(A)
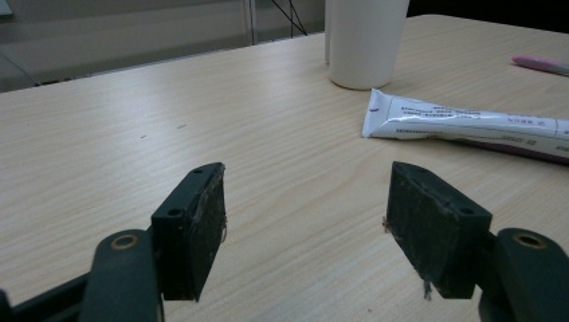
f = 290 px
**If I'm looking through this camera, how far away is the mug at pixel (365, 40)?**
~27.8 cm

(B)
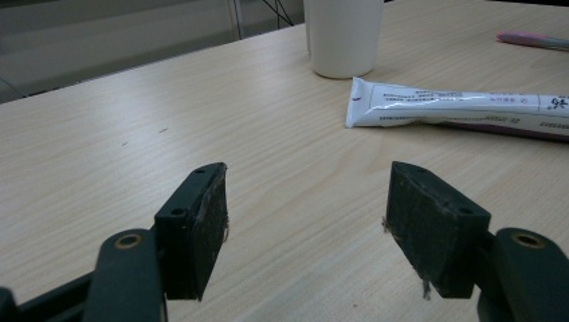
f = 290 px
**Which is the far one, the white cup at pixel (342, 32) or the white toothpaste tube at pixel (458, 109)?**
the white cup

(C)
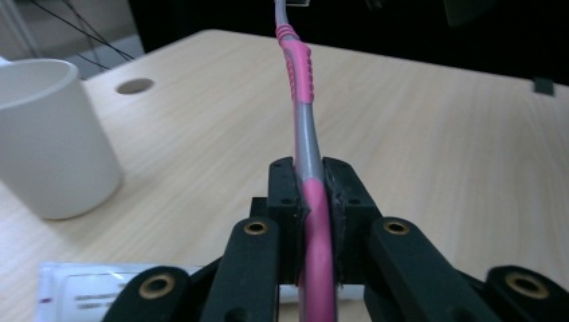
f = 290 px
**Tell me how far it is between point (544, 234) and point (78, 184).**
~32.7 cm

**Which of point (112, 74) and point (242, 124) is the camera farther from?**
point (112, 74)

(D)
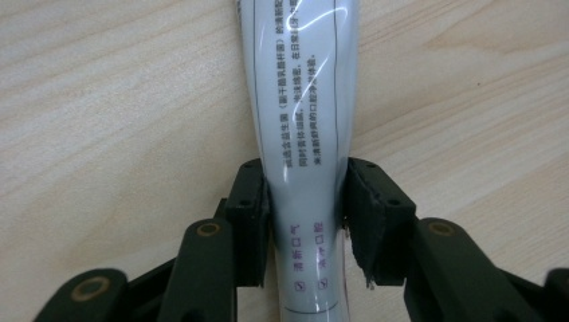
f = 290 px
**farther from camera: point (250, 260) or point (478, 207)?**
point (478, 207)

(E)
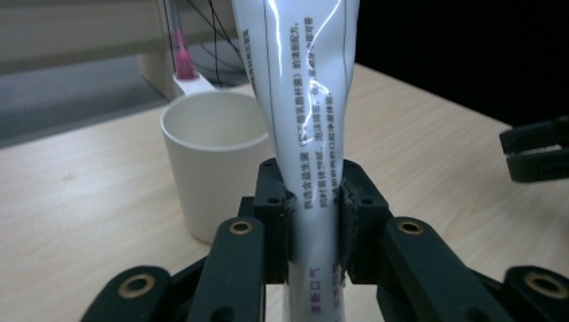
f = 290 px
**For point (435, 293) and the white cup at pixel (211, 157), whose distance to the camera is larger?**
the white cup at pixel (211, 157)

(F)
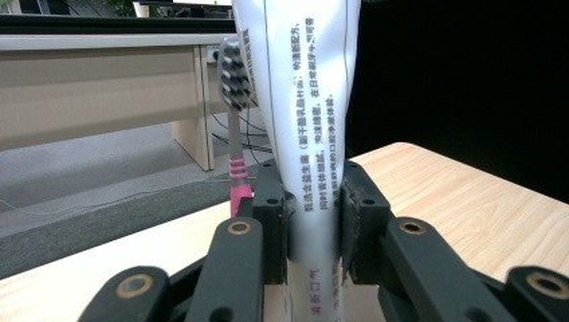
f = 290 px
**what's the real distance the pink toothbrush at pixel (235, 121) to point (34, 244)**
~138.8 cm

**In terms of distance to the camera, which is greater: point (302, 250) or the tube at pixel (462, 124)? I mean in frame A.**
the tube at pixel (462, 124)

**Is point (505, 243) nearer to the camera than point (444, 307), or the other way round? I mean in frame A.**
point (505, 243)

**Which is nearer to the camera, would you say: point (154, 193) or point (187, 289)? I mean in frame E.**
point (187, 289)

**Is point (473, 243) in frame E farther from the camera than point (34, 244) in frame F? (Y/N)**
N

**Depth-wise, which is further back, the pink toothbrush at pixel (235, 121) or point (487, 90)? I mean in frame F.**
point (487, 90)

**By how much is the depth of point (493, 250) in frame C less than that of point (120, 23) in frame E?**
106.5 cm

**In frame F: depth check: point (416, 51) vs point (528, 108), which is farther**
point (416, 51)

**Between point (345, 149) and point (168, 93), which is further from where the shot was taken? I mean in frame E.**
point (168, 93)

